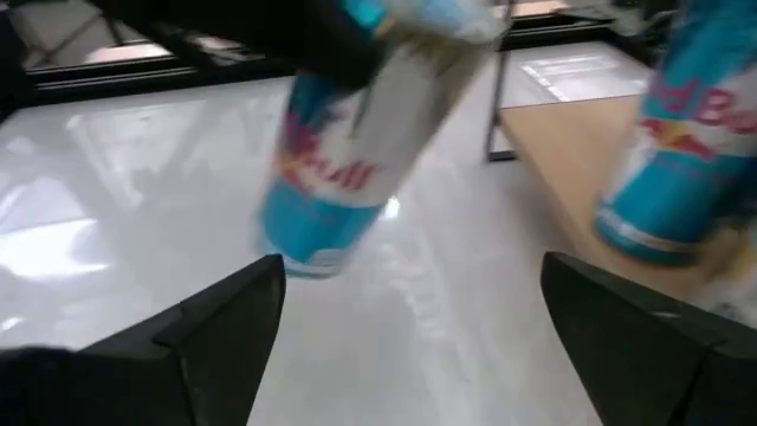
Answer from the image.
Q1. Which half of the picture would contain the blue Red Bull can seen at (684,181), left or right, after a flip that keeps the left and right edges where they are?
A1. Right

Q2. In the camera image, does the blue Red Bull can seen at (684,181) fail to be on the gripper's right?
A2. No

